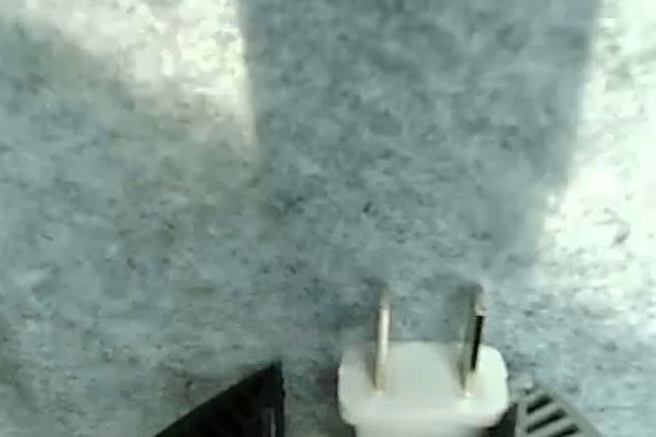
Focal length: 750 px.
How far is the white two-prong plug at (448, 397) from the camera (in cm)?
11.9
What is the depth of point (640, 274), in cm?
11.3
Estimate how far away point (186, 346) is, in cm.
13.4
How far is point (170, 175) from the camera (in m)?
0.11
